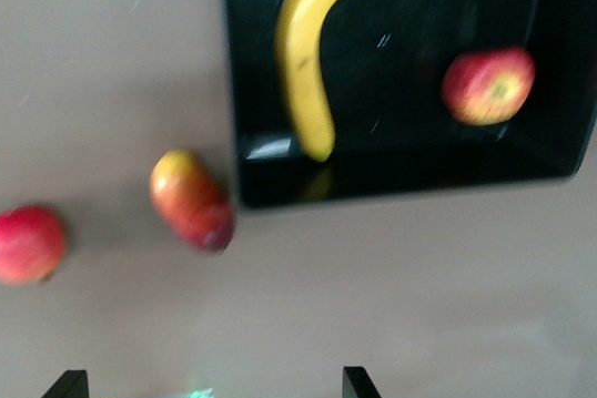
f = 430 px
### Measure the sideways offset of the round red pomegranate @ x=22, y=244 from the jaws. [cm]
left: 21.2

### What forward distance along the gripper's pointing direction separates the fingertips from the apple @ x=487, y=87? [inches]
9.6

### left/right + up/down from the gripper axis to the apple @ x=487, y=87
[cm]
right: 23.2; up: 16.0

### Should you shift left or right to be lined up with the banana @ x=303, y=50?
right

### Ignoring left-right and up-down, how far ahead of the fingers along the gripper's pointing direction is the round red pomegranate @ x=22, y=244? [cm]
26.4

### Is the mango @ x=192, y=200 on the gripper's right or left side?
left

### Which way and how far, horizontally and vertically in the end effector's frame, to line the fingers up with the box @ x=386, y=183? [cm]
right: 14.3; up: 7.1

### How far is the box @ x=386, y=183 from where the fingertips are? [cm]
29.4

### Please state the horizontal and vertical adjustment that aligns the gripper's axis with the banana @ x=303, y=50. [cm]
right: 6.2; up: 19.0

